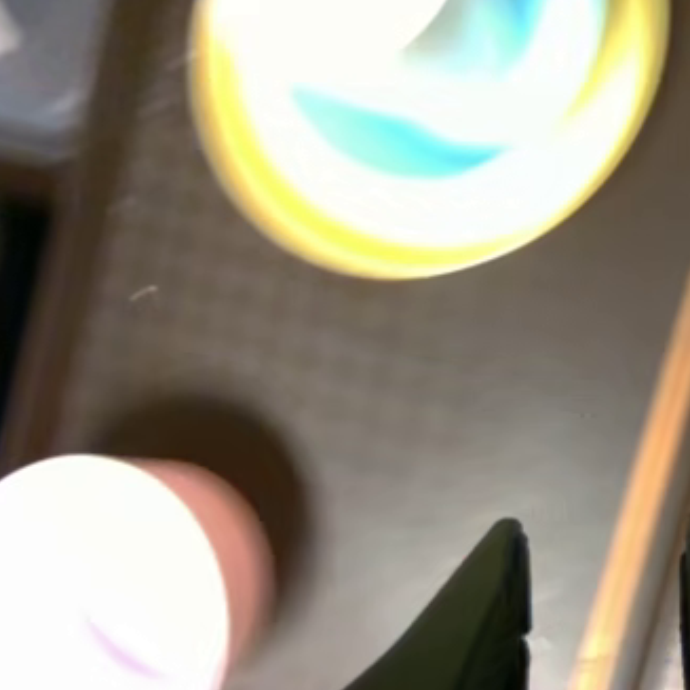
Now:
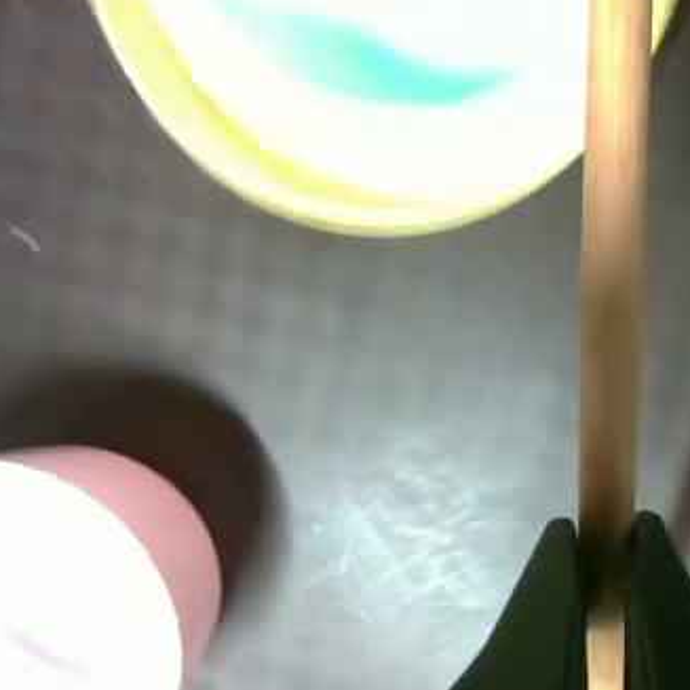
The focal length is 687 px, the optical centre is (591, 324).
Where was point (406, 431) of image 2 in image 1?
[426, 457]
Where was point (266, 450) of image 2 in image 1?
[312, 473]
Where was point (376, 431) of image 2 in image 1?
[402, 457]
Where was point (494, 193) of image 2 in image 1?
[503, 247]
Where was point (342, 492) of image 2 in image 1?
[371, 512]
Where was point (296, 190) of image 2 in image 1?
[345, 250]
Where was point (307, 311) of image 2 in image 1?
[349, 351]
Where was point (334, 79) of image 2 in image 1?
[377, 160]
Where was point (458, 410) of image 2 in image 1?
[471, 438]
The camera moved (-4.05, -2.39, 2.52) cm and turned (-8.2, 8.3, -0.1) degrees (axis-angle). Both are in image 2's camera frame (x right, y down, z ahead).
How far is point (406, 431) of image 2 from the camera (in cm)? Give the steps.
In image 1: (426, 457)
Lens distortion: small
Corrected for the turn = (426, 457) rotated by (8.2, -8.3, 0.1) degrees = (320, 360)
Parallax in x = 320 - 406 = -86 px
Pixels from centre = 320 - 591 = -271 px
Depth = (focal length * move right - pixels from centre * move ahead) / parallax = (687 * (-4.05) - (-271) * 2.52) / (-86) = (-2782.35 - (-682.92)) / (-86) = -2099.43 / (-86) = 24.4 cm
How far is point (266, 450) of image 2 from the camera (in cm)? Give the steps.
In image 1: (312, 473)
Lens distortion: small
Corrected for the turn = (312, 473) rotated by (8.2, -8.3, 0.1) degrees = (195, 379)
Parallax in x = 195 - 266 = -71 px
Pixels from centre = 195 - 591 = -396 px
Depth = (focal length * move right - pixels from centre * move ahead) / parallax = (687 * (-4.05) - (-396) * 2.52) / (-71) = (-2782.35 - (-997.92)) / (-71) = -1784.43 / (-71) = 25.1 cm
